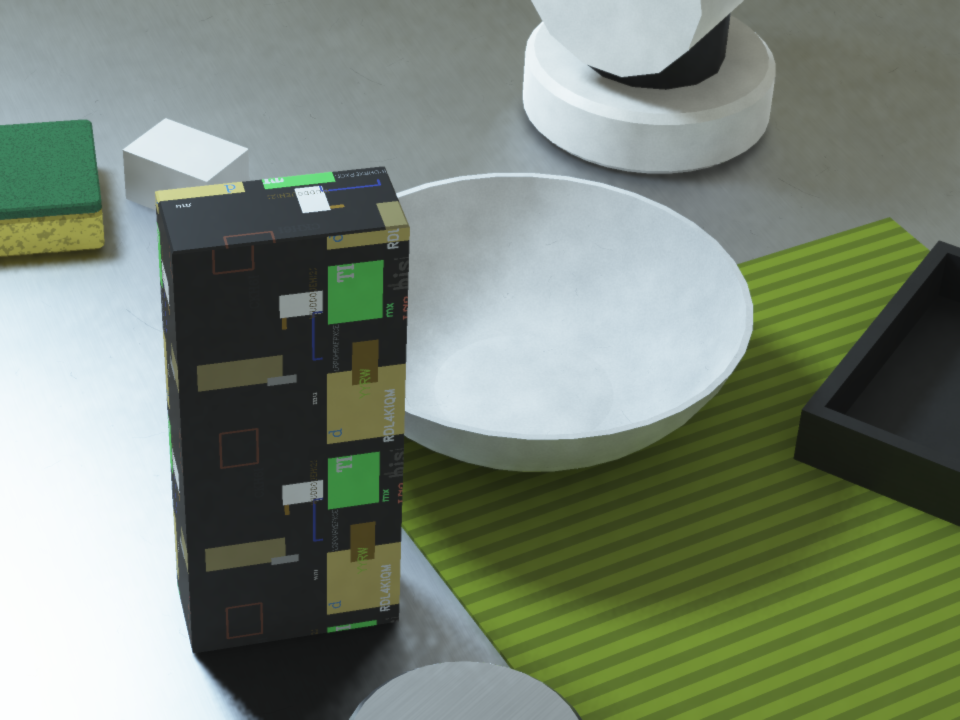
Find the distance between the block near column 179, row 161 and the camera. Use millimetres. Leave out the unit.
1063
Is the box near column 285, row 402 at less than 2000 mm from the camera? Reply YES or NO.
YES
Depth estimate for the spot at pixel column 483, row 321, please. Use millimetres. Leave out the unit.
1008
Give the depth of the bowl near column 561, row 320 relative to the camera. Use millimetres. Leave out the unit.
1010
